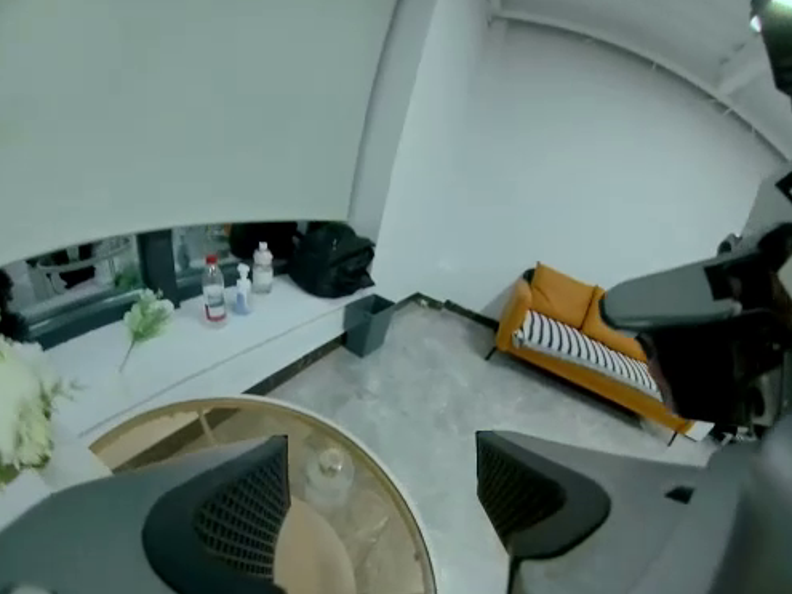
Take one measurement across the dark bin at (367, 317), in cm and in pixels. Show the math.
Real size ~ 39.5 cm
Edges: (356, 355), (374, 295)
Apparent size = sqrt((374 - 356)**2 + (355 - 295)**2) = 63 px
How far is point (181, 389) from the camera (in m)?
0.600
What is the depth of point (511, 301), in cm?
164.4
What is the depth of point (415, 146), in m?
1.163
